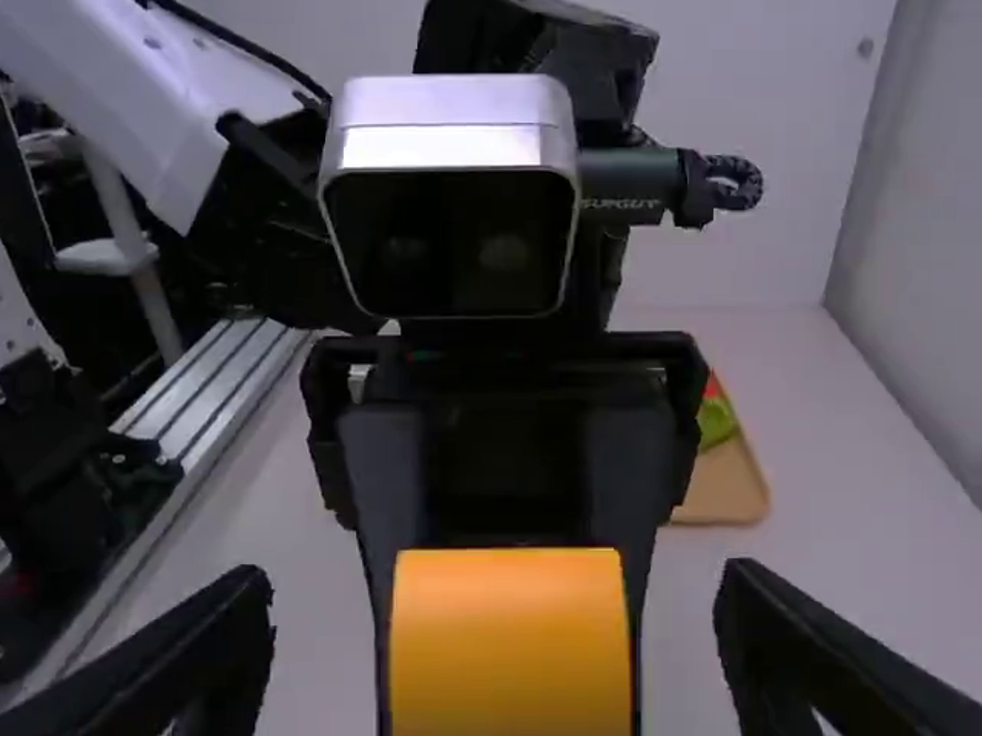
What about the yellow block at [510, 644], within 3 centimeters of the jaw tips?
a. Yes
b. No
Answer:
a.
